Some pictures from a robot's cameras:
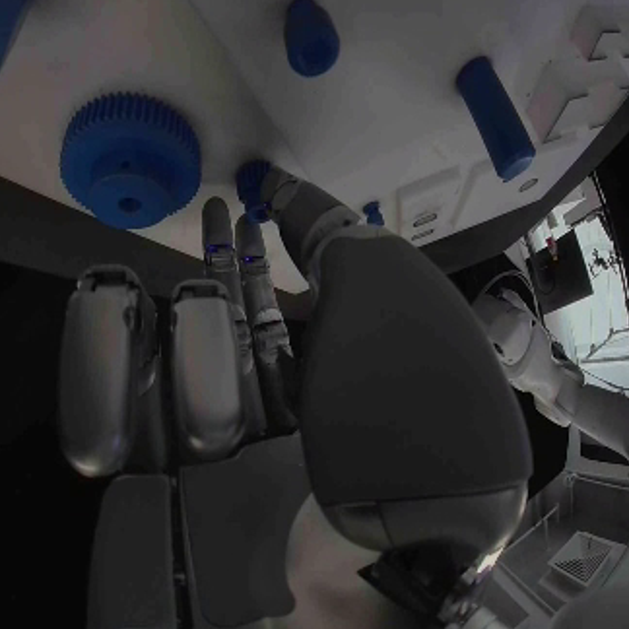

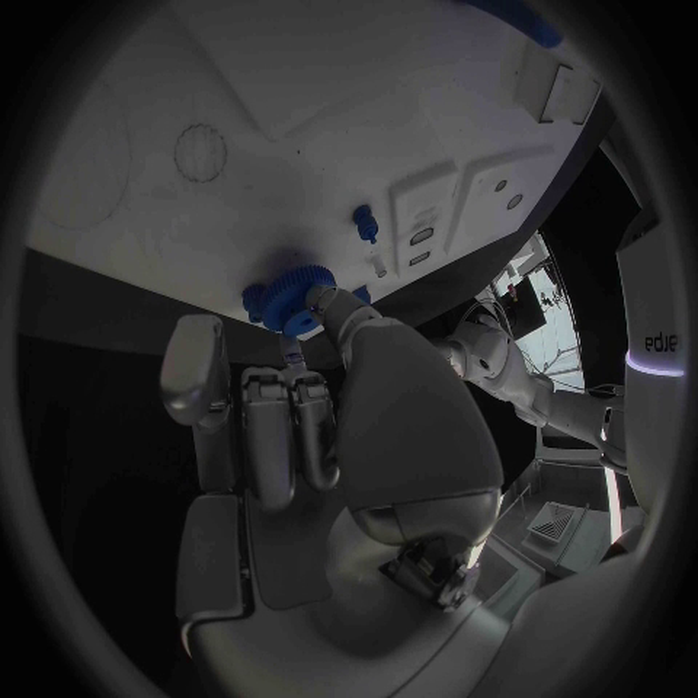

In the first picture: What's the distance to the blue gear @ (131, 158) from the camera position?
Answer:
7.5 centimetres
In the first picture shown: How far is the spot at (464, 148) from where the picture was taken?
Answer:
14.7 centimetres
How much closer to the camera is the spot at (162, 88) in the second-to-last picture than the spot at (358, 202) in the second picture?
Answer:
4.9 centimetres
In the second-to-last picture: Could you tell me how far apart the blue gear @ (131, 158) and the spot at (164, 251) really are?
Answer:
12.4 centimetres
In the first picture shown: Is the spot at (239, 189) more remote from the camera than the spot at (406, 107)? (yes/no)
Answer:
yes
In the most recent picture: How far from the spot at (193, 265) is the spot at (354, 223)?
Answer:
11.7 centimetres
